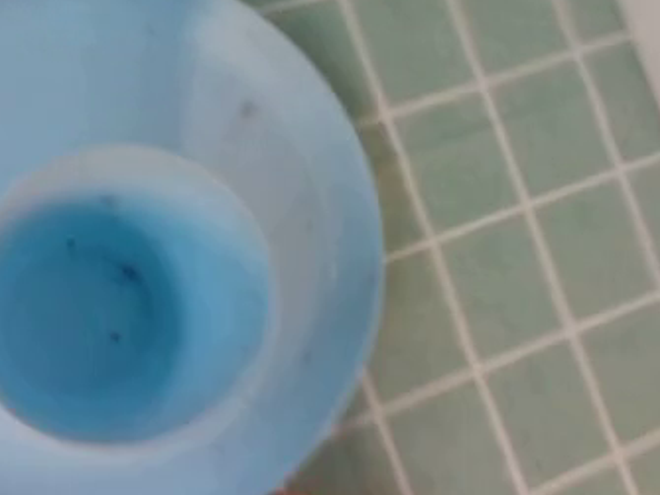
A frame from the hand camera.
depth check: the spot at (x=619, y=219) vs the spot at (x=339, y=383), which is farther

the spot at (x=619, y=219)

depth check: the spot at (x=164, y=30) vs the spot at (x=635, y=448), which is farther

the spot at (x=635, y=448)

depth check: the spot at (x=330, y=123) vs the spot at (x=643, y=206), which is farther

the spot at (x=643, y=206)

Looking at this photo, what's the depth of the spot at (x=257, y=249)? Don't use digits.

forty centimetres

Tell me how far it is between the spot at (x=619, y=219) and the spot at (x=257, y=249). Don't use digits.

fifteen centimetres

